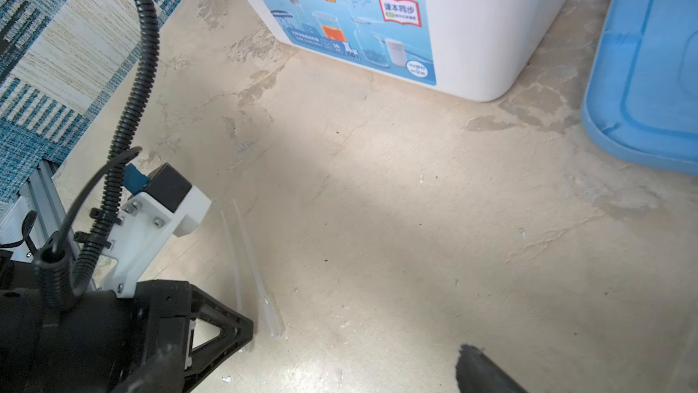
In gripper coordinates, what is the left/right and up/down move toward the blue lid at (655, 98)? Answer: right by 21.7 cm, up by 6.3 cm
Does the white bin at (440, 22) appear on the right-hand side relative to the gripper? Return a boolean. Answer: true
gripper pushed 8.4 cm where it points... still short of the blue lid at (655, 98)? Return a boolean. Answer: true
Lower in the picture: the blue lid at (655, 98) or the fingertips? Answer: the fingertips
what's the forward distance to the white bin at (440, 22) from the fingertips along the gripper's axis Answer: about 13.7 cm
